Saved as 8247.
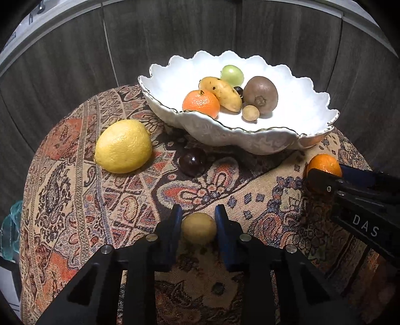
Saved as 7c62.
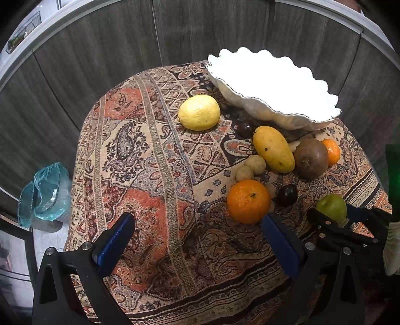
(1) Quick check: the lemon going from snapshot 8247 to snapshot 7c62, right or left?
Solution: Right
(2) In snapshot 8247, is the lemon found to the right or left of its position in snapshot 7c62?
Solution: Left
